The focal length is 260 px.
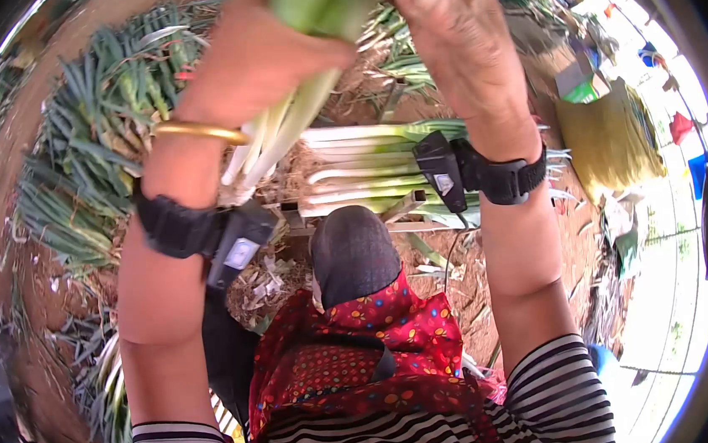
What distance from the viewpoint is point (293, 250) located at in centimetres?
84.8

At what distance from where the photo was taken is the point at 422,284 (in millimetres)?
905

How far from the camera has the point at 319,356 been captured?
36.7 centimetres

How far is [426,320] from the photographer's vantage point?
38.4 cm

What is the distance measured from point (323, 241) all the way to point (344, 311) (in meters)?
0.125

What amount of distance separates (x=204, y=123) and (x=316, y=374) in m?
0.345

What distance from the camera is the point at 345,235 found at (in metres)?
0.393

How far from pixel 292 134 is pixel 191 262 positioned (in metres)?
0.139

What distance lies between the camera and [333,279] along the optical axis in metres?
0.412

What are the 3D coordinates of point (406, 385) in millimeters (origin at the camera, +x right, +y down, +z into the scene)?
(60, 173, 230)

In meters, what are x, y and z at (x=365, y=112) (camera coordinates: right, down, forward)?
(0.055, -0.445, 0.994)

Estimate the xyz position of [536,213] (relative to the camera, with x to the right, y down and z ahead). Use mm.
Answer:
(145, -7, 166)

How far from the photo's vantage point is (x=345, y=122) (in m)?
1.014

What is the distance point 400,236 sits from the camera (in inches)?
35.45

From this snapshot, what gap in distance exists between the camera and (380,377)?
31.0cm
